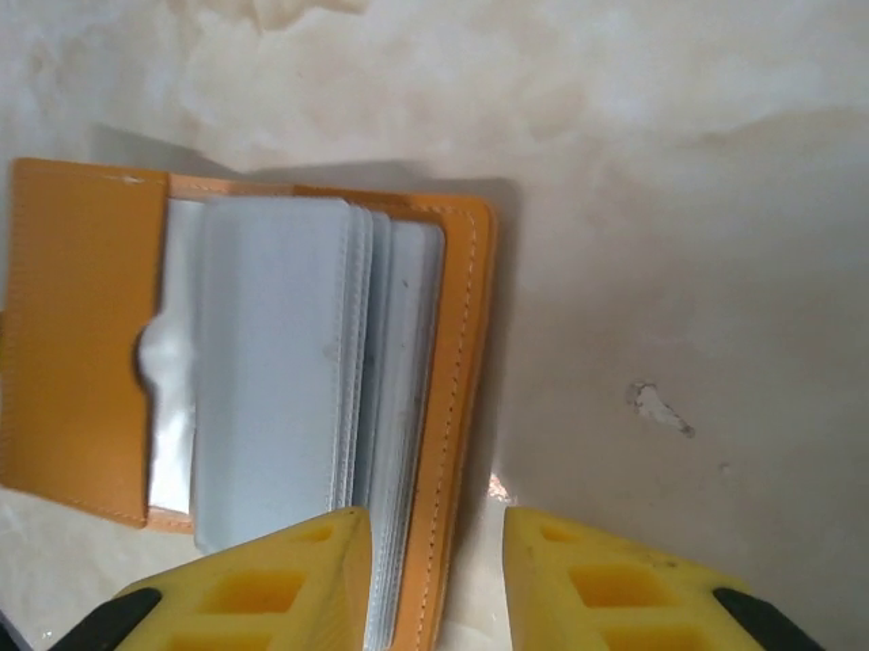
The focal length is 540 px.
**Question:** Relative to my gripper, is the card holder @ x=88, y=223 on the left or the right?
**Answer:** left

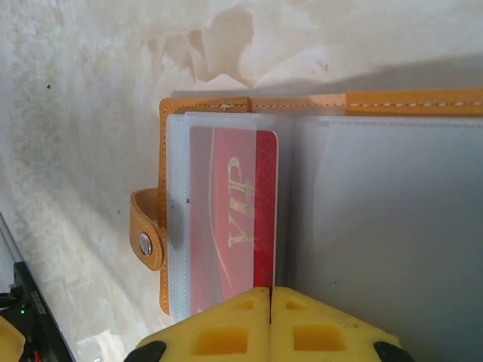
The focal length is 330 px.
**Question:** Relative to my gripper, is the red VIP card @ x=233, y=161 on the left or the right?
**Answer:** left

